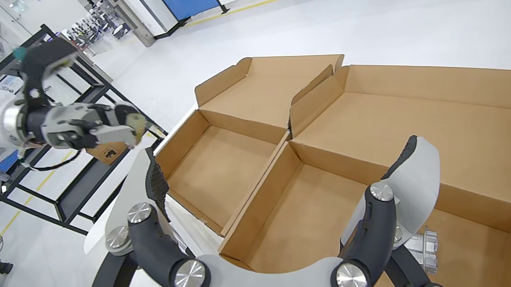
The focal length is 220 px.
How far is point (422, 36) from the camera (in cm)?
145.2
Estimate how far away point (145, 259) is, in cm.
6.2
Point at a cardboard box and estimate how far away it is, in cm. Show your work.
Location: (217, 157)
Opposite edges: (181, 204), (280, 57)
Size in pixels = sqrt((280 - 181)^2 + (204 - 57)^2) = 177 px
Real size ≈ 45.7 cm
Distance = focal length * real size / size in pixels = 220 * 45.7 / 177 = 56.8 cm
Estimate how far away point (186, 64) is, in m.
2.83
